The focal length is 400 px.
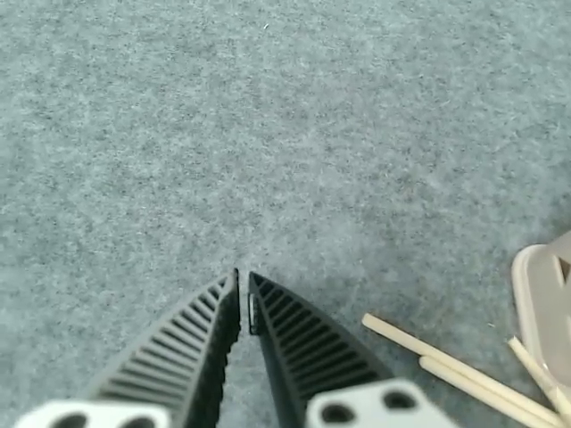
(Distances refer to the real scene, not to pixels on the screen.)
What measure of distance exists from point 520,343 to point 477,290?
0.090ft

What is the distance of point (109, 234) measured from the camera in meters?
0.177

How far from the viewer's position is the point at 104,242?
0.176 m

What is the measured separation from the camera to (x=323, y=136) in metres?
0.198

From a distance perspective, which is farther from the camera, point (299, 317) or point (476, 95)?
point (476, 95)

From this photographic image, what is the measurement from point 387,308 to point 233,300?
0.289ft

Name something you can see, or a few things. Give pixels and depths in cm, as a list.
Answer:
- loose chopsticks (446, 369): 16.7 cm

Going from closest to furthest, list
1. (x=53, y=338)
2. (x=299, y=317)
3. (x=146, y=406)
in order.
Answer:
(x=146, y=406) < (x=299, y=317) < (x=53, y=338)

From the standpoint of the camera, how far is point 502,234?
194 millimetres

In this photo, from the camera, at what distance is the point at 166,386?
0.083 m

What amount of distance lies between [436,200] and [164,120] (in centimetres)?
13.5

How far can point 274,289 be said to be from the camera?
116 mm

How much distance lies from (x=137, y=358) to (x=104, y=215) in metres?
0.103

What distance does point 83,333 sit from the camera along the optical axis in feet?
0.546

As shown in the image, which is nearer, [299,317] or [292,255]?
[299,317]

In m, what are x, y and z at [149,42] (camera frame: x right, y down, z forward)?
(-0.064, -0.082, 0.201)

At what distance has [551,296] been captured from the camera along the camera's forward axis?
170 mm

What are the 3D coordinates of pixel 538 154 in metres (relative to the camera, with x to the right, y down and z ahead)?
(0.132, -0.027, 0.207)
